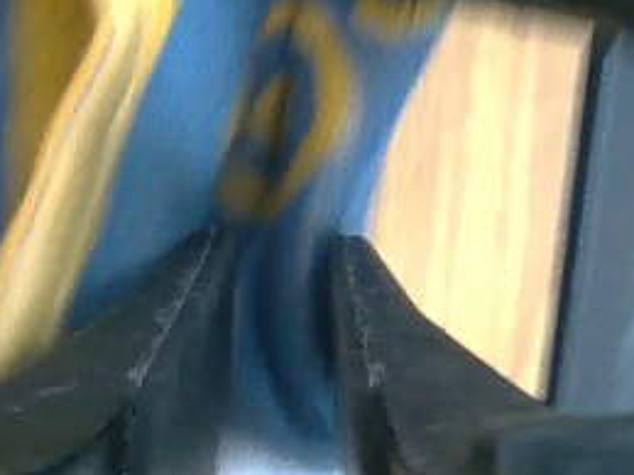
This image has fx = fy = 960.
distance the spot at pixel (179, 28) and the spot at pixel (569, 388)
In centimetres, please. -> 22.8cm.
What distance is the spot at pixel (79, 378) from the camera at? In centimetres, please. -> 9.1cm.
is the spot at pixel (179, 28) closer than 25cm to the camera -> Yes.
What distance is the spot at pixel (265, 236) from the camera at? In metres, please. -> 0.151m.
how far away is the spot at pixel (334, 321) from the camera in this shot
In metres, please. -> 0.139m.
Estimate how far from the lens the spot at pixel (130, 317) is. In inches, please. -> 4.3in.
